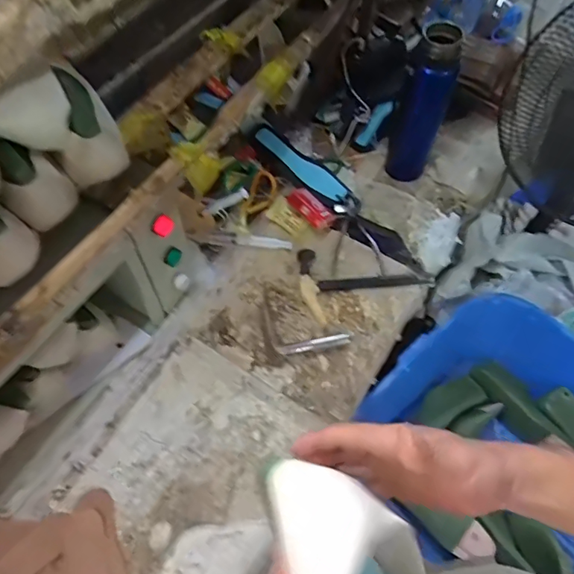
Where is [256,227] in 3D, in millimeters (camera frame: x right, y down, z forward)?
(-57, -112, 896)

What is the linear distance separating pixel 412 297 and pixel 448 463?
1.832 ft

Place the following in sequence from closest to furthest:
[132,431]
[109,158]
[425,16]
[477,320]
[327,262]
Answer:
[109,158] < [132,431] < [327,262] < [477,320] < [425,16]

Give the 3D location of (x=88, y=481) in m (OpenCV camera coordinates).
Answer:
(-0.278, 0.272, 0.662)

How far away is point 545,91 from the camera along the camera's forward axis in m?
0.96

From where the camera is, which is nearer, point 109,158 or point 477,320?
point 109,158

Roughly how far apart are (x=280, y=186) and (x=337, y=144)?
0.17 metres

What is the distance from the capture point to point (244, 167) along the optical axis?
0.89 metres

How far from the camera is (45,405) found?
71.6 centimetres

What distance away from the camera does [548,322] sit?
0.93m

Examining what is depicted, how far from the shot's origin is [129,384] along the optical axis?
734 millimetres

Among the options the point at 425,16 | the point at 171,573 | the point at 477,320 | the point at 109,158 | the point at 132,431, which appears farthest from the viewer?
the point at 425,16

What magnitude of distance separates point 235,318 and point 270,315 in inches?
2.32

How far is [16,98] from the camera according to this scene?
0.47 m

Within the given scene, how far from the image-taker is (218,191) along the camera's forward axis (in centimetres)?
83.0

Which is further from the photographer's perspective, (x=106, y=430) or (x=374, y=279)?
(x=374, y=279)

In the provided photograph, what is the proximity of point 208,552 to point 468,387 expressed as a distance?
60.2cm

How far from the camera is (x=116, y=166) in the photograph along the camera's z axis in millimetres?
518

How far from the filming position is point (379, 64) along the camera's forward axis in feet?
3.03

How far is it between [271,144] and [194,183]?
0.34 meters

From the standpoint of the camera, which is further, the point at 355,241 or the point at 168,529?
the point at 355,241

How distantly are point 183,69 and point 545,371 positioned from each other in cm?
84.5

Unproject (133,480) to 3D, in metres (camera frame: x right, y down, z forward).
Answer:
(-0.216, 0.271, 0.662)
